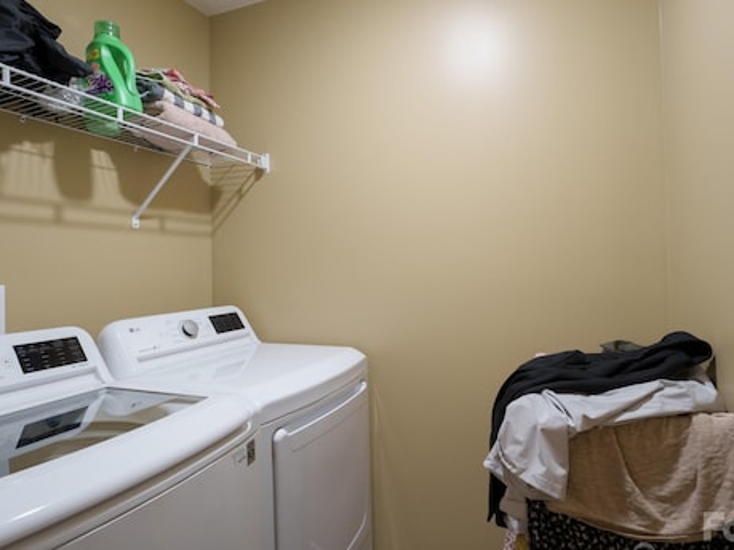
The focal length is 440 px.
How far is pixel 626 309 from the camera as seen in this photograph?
1.52 meters

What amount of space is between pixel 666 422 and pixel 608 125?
101 cm

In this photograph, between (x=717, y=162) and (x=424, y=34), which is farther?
(x=424, y=34)

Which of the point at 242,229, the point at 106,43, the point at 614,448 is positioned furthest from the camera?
the point at 242,229

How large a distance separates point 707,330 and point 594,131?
2.47 feet

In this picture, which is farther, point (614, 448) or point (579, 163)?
point (579, 163)

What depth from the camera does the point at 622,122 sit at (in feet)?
4.94

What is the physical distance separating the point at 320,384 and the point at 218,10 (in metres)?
1.88

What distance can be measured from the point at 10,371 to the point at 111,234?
700mm

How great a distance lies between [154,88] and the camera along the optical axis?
4.79 feet

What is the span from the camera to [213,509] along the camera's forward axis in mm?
896

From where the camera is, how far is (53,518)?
24.0 inches

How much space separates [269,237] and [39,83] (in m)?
1.04

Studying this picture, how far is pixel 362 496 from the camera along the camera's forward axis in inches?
66.2

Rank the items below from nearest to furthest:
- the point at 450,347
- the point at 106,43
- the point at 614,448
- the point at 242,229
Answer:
the point at 614,448, the point at 106,43, the point at 450,347, the point at 242,229

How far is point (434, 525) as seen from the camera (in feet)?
5.77

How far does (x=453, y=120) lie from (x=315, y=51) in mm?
720

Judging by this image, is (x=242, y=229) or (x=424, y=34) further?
(x=242, y=229)

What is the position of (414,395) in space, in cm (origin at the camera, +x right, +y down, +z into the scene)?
(19, 48, 179)

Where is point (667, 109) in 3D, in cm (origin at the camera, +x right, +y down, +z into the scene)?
(96, -53, 142)

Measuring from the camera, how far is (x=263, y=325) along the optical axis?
206 centimetres

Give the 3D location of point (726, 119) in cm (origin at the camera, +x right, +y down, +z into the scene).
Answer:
(78, -34, 97)

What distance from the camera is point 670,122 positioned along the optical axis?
1.40 m
